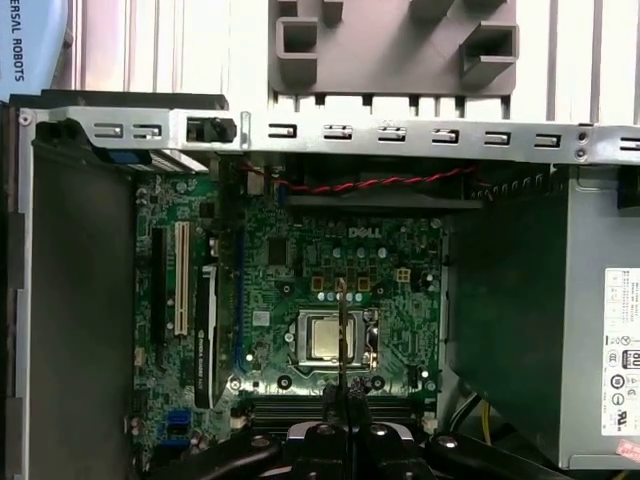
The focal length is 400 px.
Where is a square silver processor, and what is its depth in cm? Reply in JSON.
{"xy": [314, 330], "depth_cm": 31.2}
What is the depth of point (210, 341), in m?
0.244
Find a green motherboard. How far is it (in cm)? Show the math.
Position in the image: (238, 272)
Edges: (136, 318), (439, 325)
Size in the image = √((439 - 136)² + (325 - 318)²) = 303 px
Actual size ≈ 24.2 cm
Depth = focal length · actual size / size in the image = 400 · 24.2 / 303 = 31.9 cm
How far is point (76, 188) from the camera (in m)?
0.204
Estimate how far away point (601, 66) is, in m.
0.337
